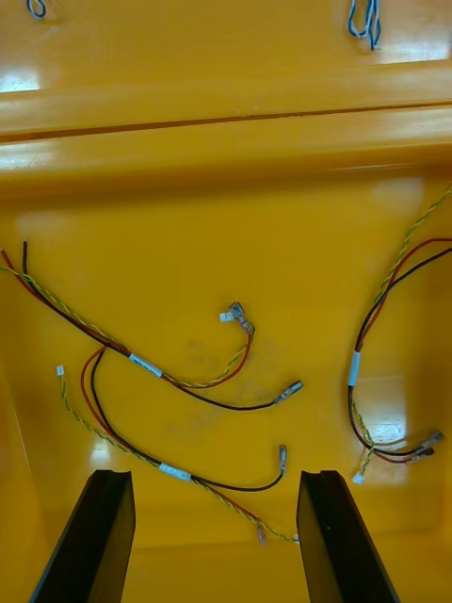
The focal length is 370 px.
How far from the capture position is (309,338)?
239mm

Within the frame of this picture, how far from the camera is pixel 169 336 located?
9.31 inches

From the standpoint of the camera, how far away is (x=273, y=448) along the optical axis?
260mm

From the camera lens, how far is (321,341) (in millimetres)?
239

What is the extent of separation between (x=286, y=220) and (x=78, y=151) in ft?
0.40

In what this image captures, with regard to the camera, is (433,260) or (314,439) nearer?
(433,260)

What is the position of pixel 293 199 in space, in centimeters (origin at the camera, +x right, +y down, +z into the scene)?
(4.4, -5.9, 21.6)

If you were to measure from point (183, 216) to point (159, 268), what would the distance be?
34mm

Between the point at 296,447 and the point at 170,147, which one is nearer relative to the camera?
the point at 170,147

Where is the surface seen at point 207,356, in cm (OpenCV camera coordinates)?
(-0.7, 3.6, 24.1)

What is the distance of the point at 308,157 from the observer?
152 millimetres

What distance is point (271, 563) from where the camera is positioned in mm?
270

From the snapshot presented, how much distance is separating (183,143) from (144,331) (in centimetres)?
12.4

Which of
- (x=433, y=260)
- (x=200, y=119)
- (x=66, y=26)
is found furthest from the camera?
(x=433, y=260)

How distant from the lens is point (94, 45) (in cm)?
19.2

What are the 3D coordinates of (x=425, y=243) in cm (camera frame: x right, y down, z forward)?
(12.6, -3.5, 22.4)

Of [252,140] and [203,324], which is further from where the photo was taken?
[203,324]

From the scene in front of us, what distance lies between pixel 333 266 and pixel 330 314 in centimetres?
3.1

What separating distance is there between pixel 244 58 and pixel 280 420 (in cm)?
22.0

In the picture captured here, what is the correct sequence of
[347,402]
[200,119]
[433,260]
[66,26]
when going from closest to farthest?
[200,119]
[66,26]
[433,260]
[347,402]

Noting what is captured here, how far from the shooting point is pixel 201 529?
27.9 centimetres

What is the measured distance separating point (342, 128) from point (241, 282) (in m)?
0.10

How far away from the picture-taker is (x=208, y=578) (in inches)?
10.33
